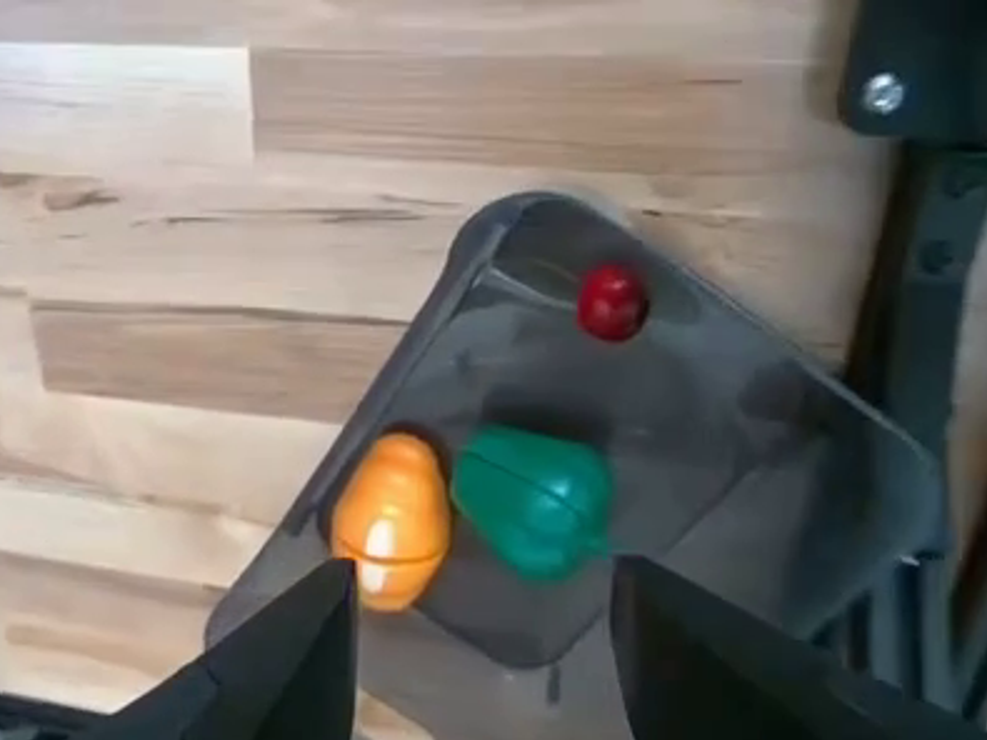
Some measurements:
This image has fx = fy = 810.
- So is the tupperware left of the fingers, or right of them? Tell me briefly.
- right
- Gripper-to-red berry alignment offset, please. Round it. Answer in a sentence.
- Shift 5 cm right and 1 cm up.
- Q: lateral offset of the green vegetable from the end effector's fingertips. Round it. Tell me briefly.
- 3 cm right, roughly.
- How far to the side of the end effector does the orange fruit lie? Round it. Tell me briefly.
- 2 cm left or so.
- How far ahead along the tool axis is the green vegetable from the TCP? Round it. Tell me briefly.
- Close to 15 cm.
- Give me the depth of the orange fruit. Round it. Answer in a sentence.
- It's roughly 29 cm from the lens.
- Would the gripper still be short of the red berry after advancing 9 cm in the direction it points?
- Yes
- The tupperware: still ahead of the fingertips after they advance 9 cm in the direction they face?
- Yes
